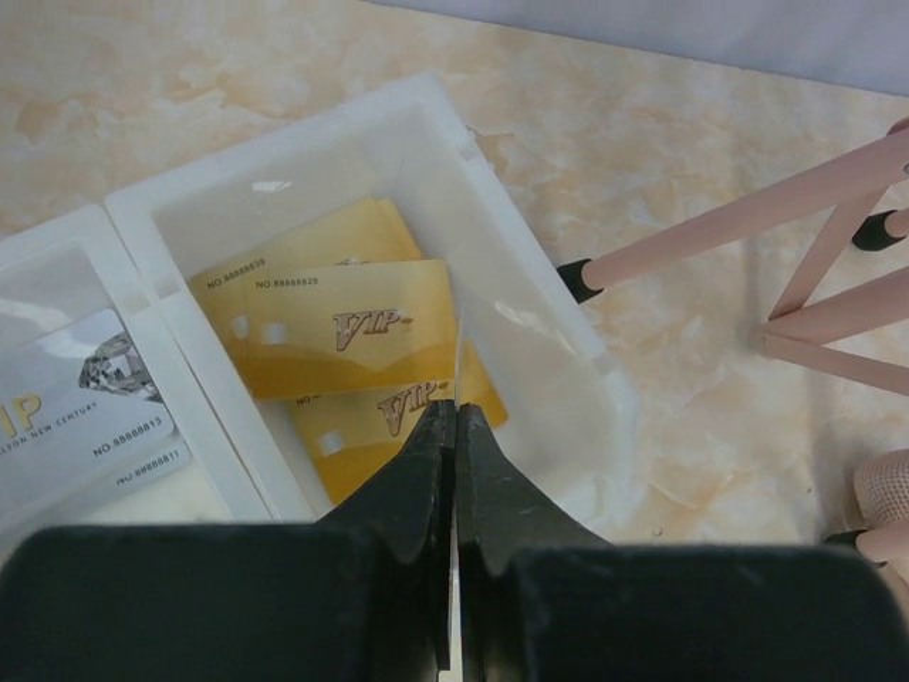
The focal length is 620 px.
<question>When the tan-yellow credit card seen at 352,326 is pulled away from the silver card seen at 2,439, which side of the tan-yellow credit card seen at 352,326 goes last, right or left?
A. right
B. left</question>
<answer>B. left</answer>
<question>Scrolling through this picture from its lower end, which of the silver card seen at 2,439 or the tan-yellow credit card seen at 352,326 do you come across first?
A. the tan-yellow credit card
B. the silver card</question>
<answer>B. the silver card</answer>
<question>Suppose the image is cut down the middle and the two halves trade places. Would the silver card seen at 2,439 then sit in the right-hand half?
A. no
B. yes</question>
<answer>B. yes</answer>
